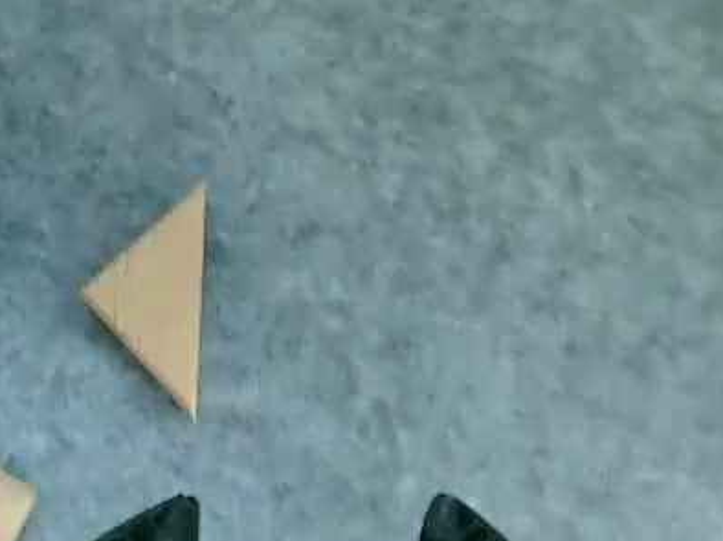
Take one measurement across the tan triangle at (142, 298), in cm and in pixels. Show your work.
True size ~ 2.4 cm
Endpoints: (81, 296), (202, 300)
Size in the image = sqrt((202 - 81)**2 + (300 - 296)**2) = 121 px
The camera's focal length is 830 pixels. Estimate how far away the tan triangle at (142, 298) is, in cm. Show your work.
Depth = focal length * true size / size in the image = 830 * 2.4 / 121 = 16.5 cm
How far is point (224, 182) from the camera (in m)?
0.179
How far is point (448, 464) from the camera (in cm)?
17.9
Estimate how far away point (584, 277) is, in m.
0.184
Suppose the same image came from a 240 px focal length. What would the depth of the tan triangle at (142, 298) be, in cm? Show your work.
Depth = focal length * true size / size in the image = 240 * 2.4 / 121 = 4.8 cm
